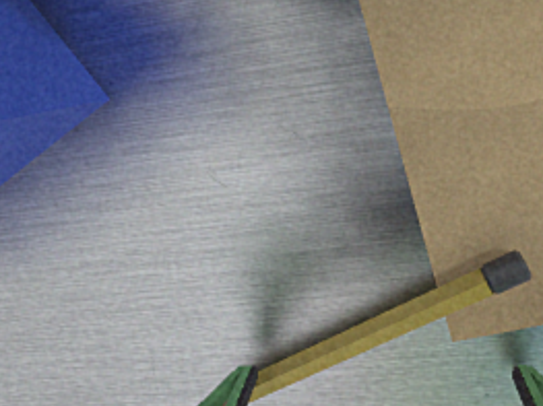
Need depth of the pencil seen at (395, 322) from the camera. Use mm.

111 millimeters

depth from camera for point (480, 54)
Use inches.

3.6 inches

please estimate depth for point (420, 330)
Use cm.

11.9 centimeters

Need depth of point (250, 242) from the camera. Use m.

0.124 meters

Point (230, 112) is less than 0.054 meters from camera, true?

nope

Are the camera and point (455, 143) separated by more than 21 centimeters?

nope

